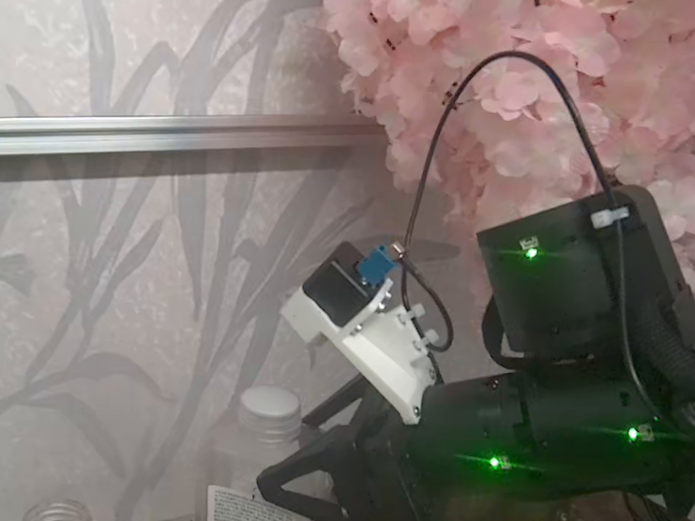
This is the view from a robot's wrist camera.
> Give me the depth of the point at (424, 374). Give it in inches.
15.0 in
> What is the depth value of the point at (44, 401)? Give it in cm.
57.1 cm
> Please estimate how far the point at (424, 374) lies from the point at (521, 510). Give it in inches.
12.1 in
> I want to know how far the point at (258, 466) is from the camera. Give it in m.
0.398 m
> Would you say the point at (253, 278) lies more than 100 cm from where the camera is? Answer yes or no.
no
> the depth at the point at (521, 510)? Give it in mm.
626 mm
